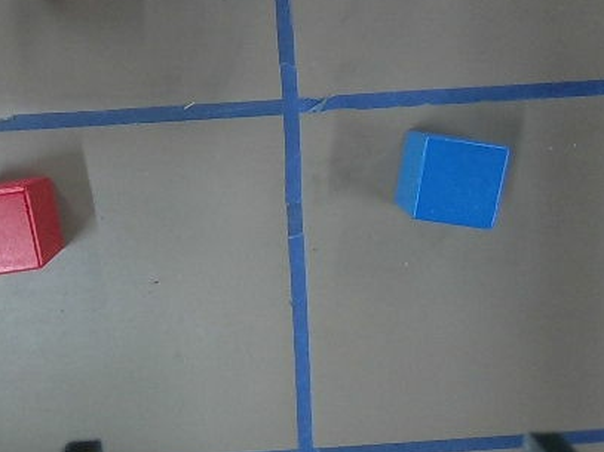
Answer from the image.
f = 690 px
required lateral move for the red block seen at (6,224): left
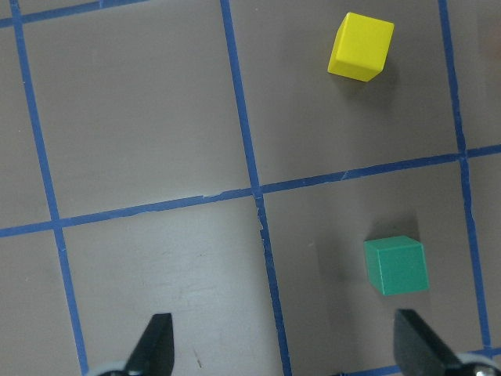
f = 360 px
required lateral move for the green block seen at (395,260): right
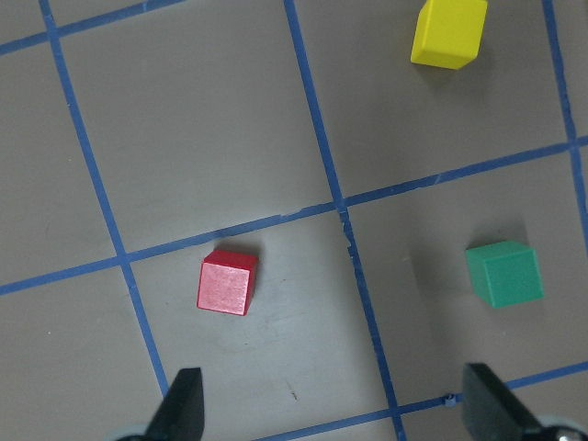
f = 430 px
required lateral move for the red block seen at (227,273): left
